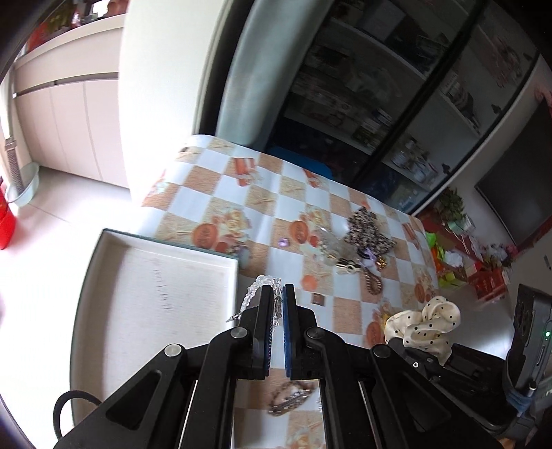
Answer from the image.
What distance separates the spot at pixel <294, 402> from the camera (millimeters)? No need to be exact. Approx. 239 mm
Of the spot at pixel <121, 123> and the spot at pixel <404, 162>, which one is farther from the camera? The spot at pixel <404, 162>
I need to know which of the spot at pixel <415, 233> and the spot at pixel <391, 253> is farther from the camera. The spot at pixel <415, 233>
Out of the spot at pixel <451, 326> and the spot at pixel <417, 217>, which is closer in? The spot at pixel <451, 326>
